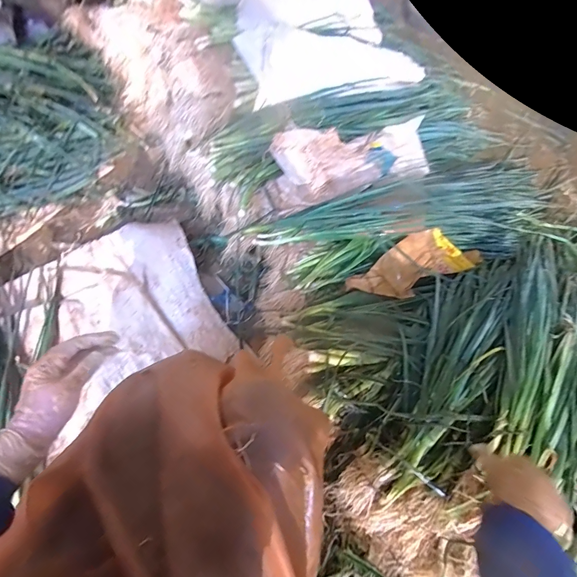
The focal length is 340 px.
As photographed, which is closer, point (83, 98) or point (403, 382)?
point (403, 382)

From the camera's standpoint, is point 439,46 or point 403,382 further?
point 439,46

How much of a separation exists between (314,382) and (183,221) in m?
0.615

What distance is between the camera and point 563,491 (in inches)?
21.70

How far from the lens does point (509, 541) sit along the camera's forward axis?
380mm

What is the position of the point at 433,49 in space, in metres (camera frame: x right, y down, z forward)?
(0.621, -1.023, 1.445)

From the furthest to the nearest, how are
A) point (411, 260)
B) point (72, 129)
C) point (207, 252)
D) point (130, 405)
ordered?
point (72, 129)
point (207, 252)
point (411, 260)
point (130, 405)

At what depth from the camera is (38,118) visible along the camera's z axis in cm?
107.7

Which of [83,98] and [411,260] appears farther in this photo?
[83,98]

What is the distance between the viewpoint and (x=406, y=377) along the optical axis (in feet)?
2.261

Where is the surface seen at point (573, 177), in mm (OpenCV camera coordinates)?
(950, -371, 1131)

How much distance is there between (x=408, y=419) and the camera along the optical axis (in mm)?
660

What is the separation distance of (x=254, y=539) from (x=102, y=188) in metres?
1.047

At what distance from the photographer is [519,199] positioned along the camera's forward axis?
101.0cm

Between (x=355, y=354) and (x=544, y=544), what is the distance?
389 mm

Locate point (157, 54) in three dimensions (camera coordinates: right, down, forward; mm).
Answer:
(-364, -653, 949)

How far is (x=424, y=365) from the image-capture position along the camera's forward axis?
0.684 m

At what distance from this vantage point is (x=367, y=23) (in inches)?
44.34

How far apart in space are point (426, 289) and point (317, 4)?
97.6 centimetres

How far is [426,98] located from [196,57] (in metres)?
0.659

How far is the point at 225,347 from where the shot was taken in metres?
0.831

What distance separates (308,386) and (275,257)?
1.132 feet

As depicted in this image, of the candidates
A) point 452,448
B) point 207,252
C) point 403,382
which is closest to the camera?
point 452,448
